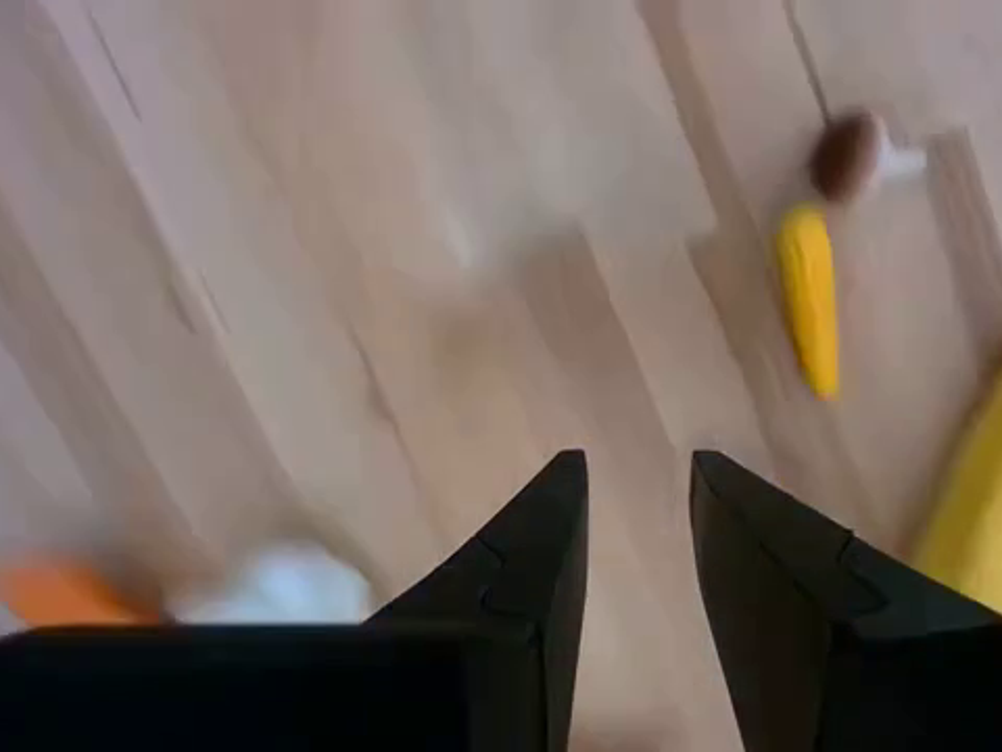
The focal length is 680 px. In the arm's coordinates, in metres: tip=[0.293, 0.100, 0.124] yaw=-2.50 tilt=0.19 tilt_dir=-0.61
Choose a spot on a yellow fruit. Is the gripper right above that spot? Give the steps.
Yellow fruit: pixel (994, 546)
Spot straight below the gripper: (642, 357)
Error right in the image ≈ 0.115 m
Error up in the image ≈ -0.056 m
Image right, in the arm's axes = (cos(yaw), sin(yaw)) = (cos(-2.50), sin(-2.50)) = (-0.801, -0.598)
Image up, in the arm's axes = (-sin(yaw), cos(yaw)) = (0.598, -0.801)
Move = error right × image right + error up × image up = 0.115 × (-0.801, -0.598) + (-0.056) × (0.598, -0.801) = (-0.126, -0.024) m
Goal = tip + move = (0.293, 0.100) + (-0.126, -0.024) = (0.167, 0.076) m
Distance to move = √((-0.126)² + (-0.024)²) = 0.128 m
Lined up (within 0.02 m)? 0.128 ≥ 0.02, so no
